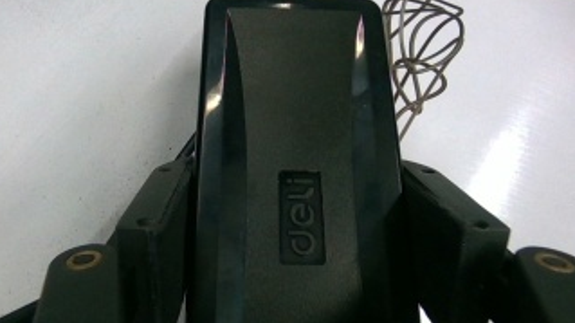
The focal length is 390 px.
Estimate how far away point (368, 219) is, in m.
0.081
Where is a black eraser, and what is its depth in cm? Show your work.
Position in the image: (300, 183)
Opposite edges: (197, 186), (399, 186)
Size in pixels = 399 - 197 = 202 px
Real size ≈ 4.3 cm
Depth = focal length × real size / size in pixels = 390 × 4.3 / 202 = 8.3 cm
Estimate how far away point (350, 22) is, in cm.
9.7
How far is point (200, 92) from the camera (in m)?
0.091
